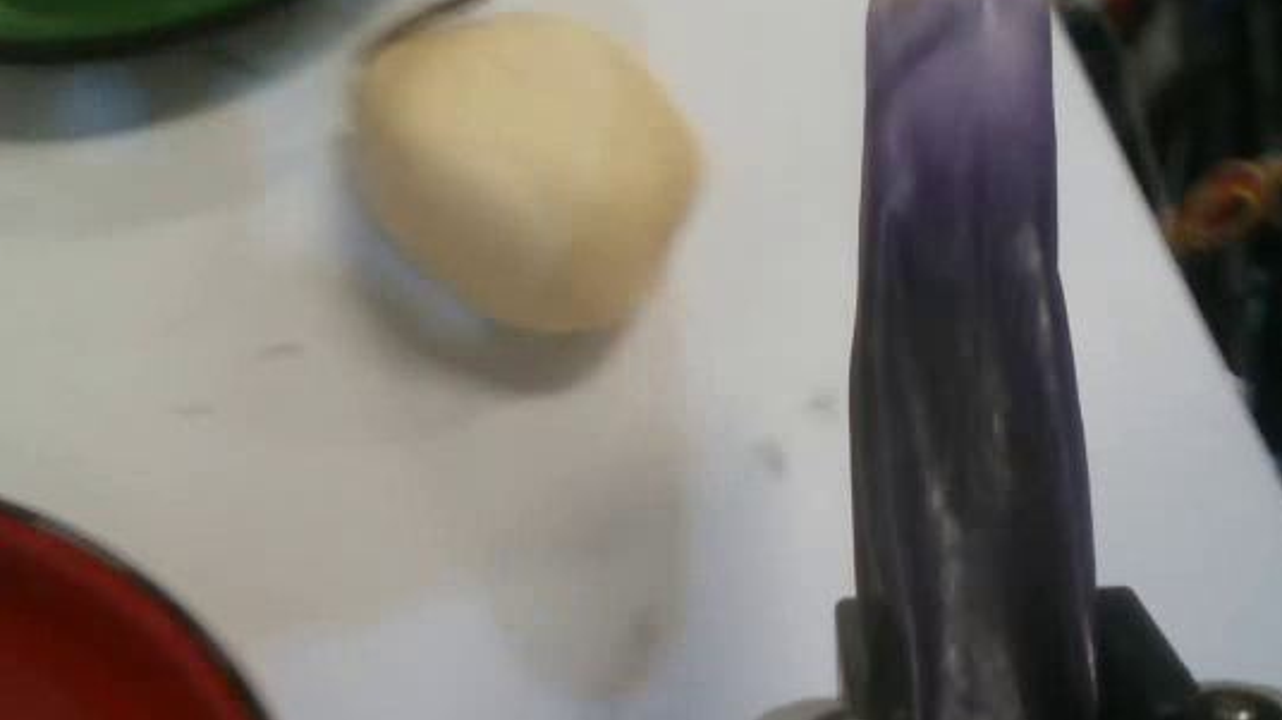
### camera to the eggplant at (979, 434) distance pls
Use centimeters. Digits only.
17.4

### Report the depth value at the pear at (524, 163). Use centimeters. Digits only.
34.3

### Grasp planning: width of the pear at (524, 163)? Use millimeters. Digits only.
87

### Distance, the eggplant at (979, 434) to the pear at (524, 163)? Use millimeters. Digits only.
197

